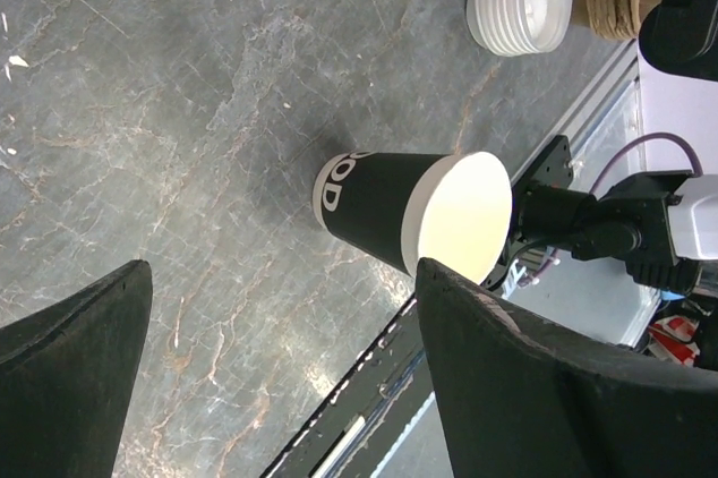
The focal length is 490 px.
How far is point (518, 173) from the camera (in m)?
0.523
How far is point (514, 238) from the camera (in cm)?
51.7
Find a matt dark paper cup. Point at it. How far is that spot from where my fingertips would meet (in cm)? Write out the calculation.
Where the fingertips would meet: pixel (281, 269), depth ≈ 14.9 cm
Matt dark paper cup: pixel (411, 205), depth ≈ 26.9 cm
Ahead = object depth − fingertip depth = 26.9 − 14.9 = 12.0 cm
Right of the fingertips ≈ 7.0 cm
Down from the fingertips ≈ -2.0 cm
Straight-line distance = √(ahead² + right² + down²) = √(12.0² + 7.0² + (-2.0)²) = 14.0 cm
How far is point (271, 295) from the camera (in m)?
0.350
